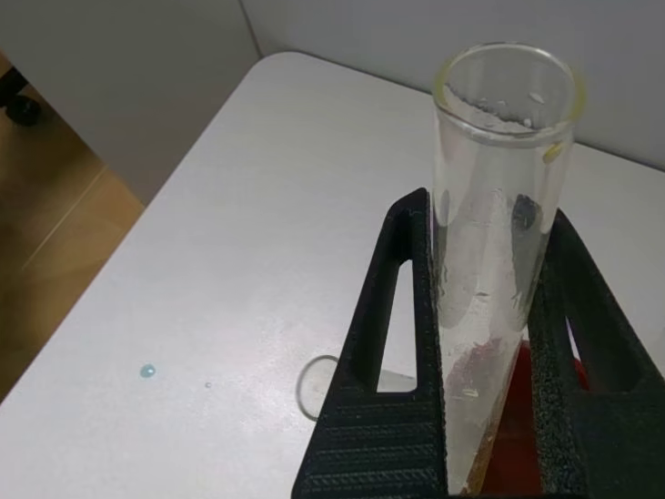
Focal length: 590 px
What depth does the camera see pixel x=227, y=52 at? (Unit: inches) 20.4 inches
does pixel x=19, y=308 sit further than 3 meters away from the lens Nope
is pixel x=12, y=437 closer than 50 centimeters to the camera Yep
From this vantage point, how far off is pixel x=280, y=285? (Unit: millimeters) 368 millimeters
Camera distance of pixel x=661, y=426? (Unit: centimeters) 7.0 centimeters
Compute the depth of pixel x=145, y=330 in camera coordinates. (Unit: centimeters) 37.1 centimeters
